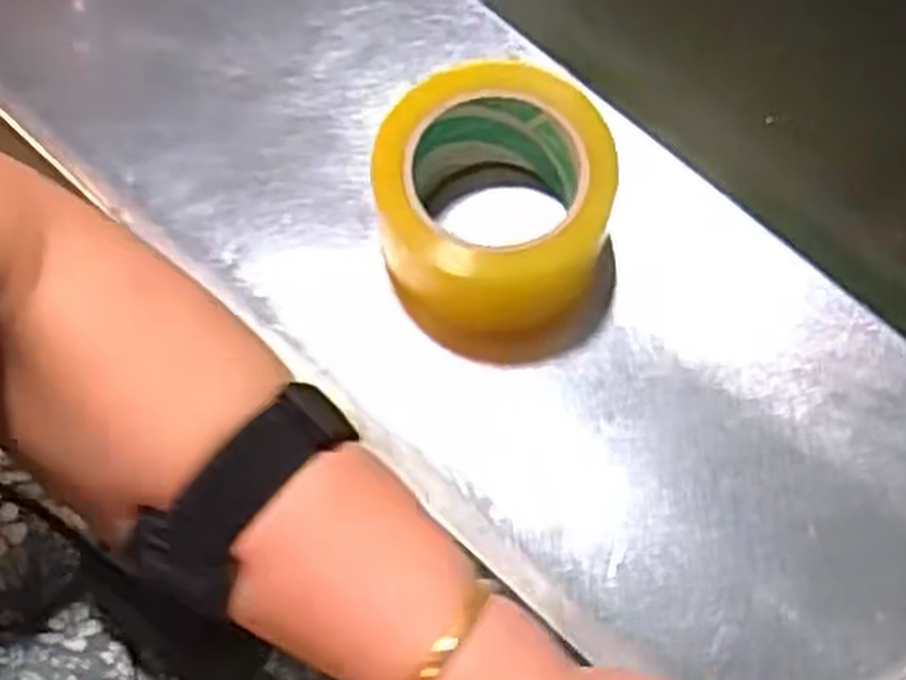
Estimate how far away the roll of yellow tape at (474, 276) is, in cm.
49.0
